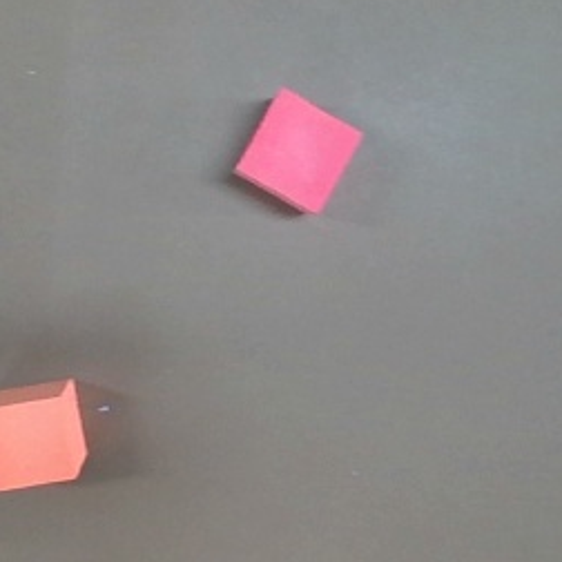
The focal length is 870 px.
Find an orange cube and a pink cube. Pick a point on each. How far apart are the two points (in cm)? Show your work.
Orange cube: at (27, 427), depth: about 59.1 cm
Pink cube: at (295, 159), depth: about 56.2 cm
Offset in the image plane: about 25.2 cm
Depth offset = 59.1 - 56.2 = 2.9 cm
Distance = sqrt(offset in the image plane^2 + depth offset^2) = sqrt(25.2^2 + 2.9^2) = 25.4 cm
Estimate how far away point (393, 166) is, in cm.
61.6
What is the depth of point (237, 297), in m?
0.634
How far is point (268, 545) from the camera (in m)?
0.666
